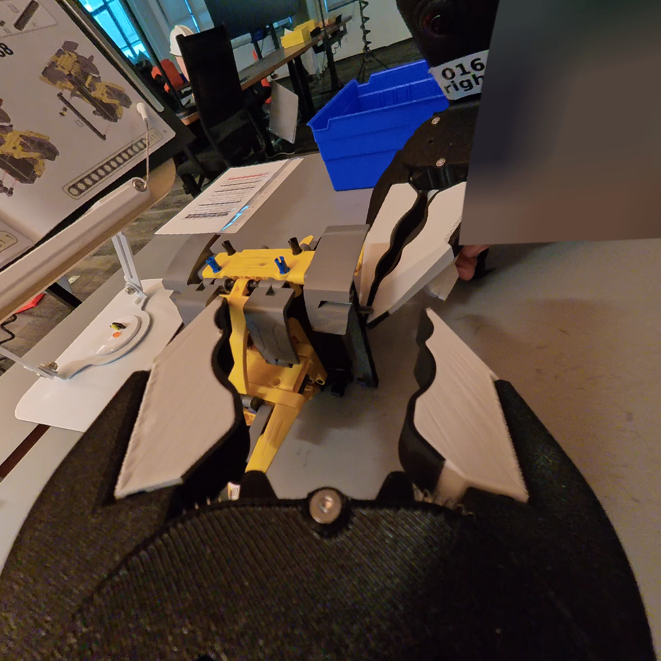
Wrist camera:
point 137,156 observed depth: 27.1 cm.
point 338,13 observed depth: 467.0 cm.
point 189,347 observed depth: 9.8 cm.
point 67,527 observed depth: 5.2 cm.
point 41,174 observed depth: 21.5 cm.
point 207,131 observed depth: 165.6 cm.
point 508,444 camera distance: 6.8 cm.
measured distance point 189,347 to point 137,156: 28.3 cm.
